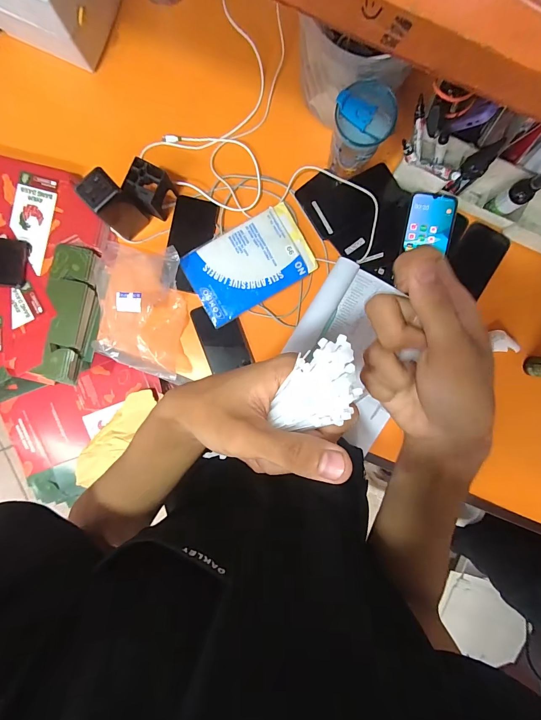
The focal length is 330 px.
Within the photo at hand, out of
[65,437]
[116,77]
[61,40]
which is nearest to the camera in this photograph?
[61,40]

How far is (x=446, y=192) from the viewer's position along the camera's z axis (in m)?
0.575

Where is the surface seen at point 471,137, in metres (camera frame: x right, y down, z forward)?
(0.324, -0.360, 0.531)

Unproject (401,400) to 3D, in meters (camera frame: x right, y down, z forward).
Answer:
(0.092, 0.028, 0.232)

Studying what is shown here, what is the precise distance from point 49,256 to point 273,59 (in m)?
0.520

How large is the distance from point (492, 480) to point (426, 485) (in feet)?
2.218

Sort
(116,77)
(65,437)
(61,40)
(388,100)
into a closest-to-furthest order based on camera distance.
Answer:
(388,100) < (61,40) < (116,77) < (65,437)

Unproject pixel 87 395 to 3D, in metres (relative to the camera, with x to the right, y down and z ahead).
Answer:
(-0.416, 0.080, 0.747)

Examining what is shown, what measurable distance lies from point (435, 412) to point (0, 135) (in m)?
0.802

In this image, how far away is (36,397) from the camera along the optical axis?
0.752 metres

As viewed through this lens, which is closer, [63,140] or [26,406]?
[63,140]

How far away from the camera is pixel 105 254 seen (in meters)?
0.595

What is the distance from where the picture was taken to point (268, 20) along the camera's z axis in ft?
1.774

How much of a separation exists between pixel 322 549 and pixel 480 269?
604mm

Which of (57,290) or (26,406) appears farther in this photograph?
(26,406)

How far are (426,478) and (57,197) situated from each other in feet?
2.255

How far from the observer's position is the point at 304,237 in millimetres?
605

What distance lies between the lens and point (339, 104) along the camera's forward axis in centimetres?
45.7

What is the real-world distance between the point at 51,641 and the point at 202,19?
2.870 ft

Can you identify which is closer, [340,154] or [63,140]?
[340,154]

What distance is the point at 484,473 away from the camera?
0.795 metres

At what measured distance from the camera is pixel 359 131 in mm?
466

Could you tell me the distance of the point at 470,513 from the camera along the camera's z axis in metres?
0.978
